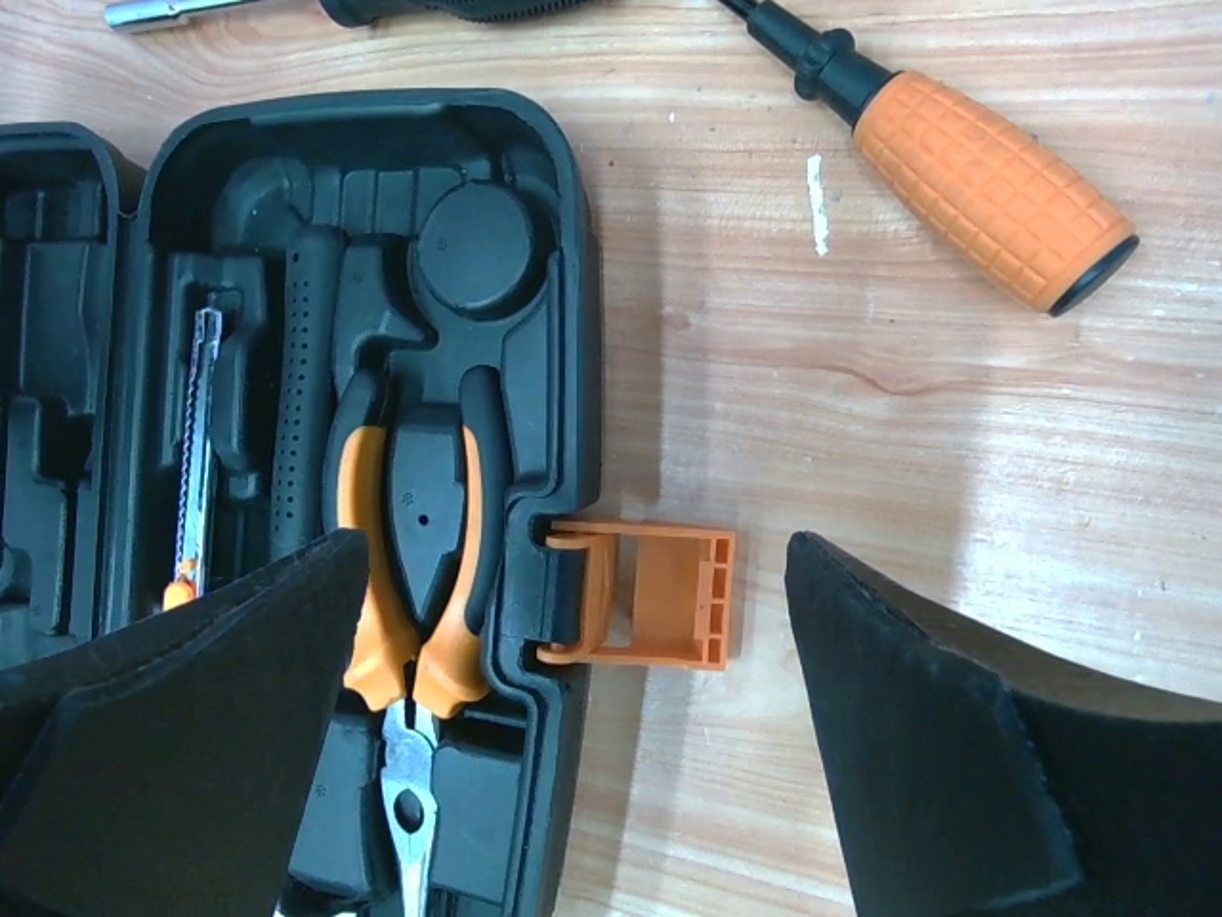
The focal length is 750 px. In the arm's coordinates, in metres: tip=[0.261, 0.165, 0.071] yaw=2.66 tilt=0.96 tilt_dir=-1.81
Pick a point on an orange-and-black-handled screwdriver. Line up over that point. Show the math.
Orange-and-black-handled screwdriver: pixel (995, 191)
Spot straight below the gripper: (632, 538)
Gap right in the picture ≈ 0.083 m
Gap up in the picture ≈ 0.075 m
Picture right, in the arm's axes = (cos(yaw), sin(yaw)) = (cos(2.66), sin(2.66)) = (-0.886, 0.463)
Picture up, in the arm's axes = (-sin(yaw), cos(yaw)) = (-0.463, -0.886)
Move = gap right × picture right + gap up × picture up = 0.083 × (-0.886, 0.463) + 0.075 × (-0.463, -0.886) = (-0.108, -0.028) m
Goal = tip + move = (0.261, 0.165) + (-0.108, -0.028) = (0.153, 0.137) m
Length of the move = √((-0.108)² + (-0.028)²) = 0.112 m
Already lined up (within 0.02 m)? 0.112 ≥ 0.02, so no
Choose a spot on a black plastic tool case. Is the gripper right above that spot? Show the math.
Black plastic tool case: pixel (447, 256)
Spot straight below the gripper: (632, 538)
Gap right in the picture ≈ -0.051 m
Gap up in the picture ≈ 0.076 m
Picture right, in the arm's axes = (cos(yaw), sin(yaw)) = (cos(2.66), sin(2.66)) = (-0.886, 0.463)
Picture up, in the arm's axes = (-sin(yaw), cos(yaw)) = (-0.463, -0.886)
Move = gap right × picture right + gap up × picture up = -0.051 × (-0.886, 0.463) + 0.076 × (-0.463, -0.886) = (0.010, -0.091) m
Goal = tip + move = (0.261, 0.165) + (0.010, -0.091) = (0.271, 0.074) m
Length of the move = √(0.010² + (-0.091)²) = 0.092 m
Lined up (within 0.02 m)? 0.092 ≥ 0.02, so no
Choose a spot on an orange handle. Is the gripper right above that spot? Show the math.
Orange handle: pixel (388, 640)
Spot straight below the gripper: (632, 538)
Gap right in the picture ≈ -0.066 m
Gap up in the picture ≈ -0.029 m
Picture right, in the arm's axes = (cos(yaw), sin(yaw)) = (cos(2.66), sin(2.66)) = (-0.886, 0.463)
Picture up, in the arm's axes = (-sin(yaw), cos(yaw)) = (-0.463, -0.886)
Move = gap right × picture right + gap up × picture up = -0.066 × (-0.886, 0.463) + (-0.029) × (-0.463, -0.886) = (0.072, -0.005) m
Goal = tip + move = (0.261, 0.165) + (0.072, -0.005) = (0.333, 0.160) m
Length of the move = √(0.072² + (-0.005)²) = 0.072 m
Lined up (within 0.02 m)? 0.072 ≥ 0.02, so no
